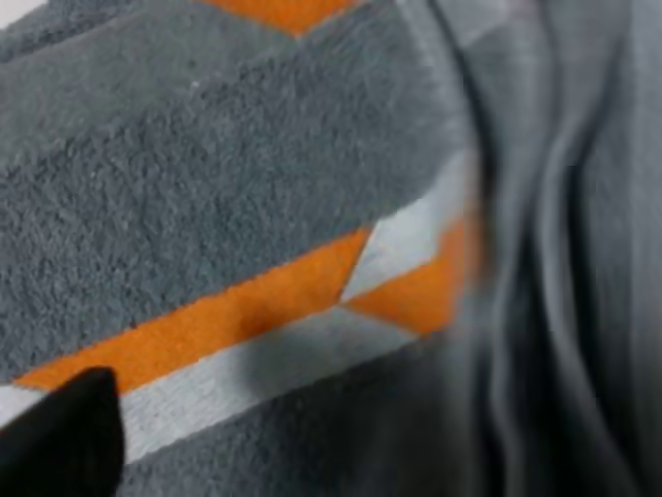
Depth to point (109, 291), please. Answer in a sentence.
The depth of point (109, 291) is 0.159 meters.
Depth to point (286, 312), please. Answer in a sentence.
The depth of point (286, 312) is 0.156 meters.
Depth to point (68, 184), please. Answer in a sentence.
The depth of point (68, 184) is 0.160 meters.
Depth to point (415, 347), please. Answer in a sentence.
The depth of point (415, 347) is 0.154 meters.
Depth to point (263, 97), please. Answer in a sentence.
The depth of point (263, 97) is 0.158 meters.
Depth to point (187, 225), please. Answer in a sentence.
The depth of point (187, 225) is 0.158 meters.
